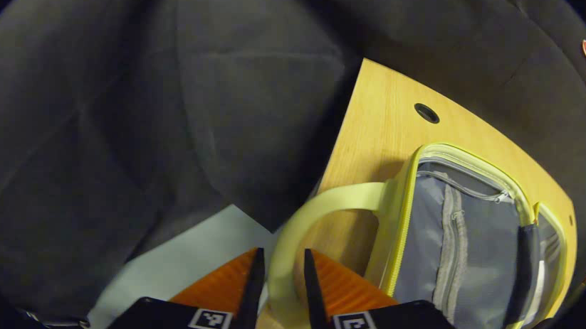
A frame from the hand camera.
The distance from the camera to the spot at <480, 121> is 41.6 cm.
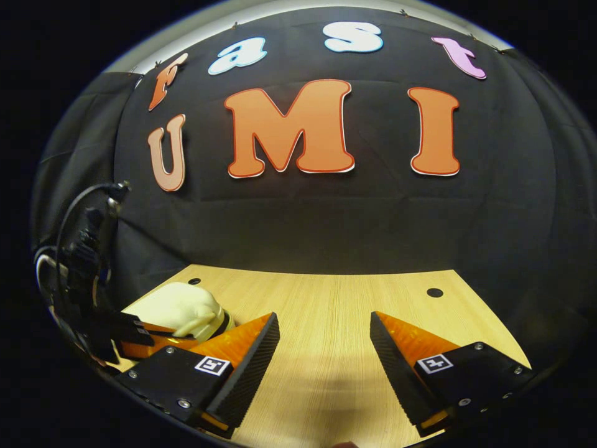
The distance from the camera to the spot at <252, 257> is 66.2 cm.
